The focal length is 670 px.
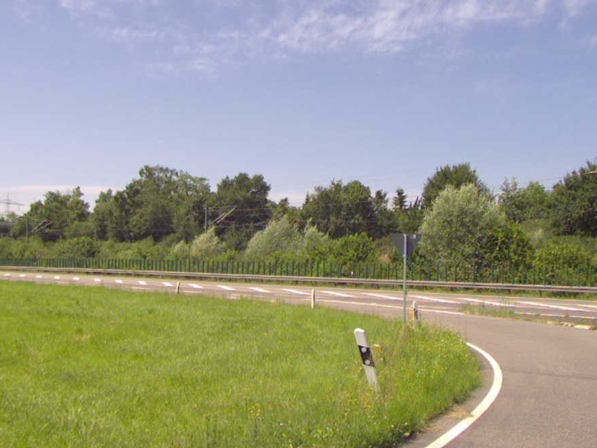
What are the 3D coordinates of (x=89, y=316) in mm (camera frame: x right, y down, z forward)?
(-7307, 3074, 22685)

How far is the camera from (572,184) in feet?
247

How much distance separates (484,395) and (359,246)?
46.2 meters

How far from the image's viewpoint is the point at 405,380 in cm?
844

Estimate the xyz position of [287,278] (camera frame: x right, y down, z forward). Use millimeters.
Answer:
(-955, 4410, 56098)

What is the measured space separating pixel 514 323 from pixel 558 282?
66.2 ft

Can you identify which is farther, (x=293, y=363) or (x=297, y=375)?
(x=293, y=363)

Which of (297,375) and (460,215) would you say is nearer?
(297,375)

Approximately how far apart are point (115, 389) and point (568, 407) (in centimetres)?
649

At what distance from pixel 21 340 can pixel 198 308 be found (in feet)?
51.3

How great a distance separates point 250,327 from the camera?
2230 cm

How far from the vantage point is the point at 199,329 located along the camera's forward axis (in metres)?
20.7

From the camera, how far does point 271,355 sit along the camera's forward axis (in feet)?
48.0

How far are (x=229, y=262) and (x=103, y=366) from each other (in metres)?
52.1

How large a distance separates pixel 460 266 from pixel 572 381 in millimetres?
38293

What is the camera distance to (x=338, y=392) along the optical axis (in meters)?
8.91

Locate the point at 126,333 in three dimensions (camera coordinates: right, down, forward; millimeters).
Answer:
(-4830, 2930, 18244)

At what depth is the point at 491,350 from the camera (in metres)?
15.7

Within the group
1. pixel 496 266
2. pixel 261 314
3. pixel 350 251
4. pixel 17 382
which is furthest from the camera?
pixel 350 251

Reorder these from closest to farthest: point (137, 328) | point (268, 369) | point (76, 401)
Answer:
point (76, 401) → point (268, 369) → point (137, 328)

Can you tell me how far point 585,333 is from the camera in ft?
66.0

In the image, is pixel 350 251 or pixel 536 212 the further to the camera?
pixel 536 212

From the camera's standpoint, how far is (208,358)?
14099 mm
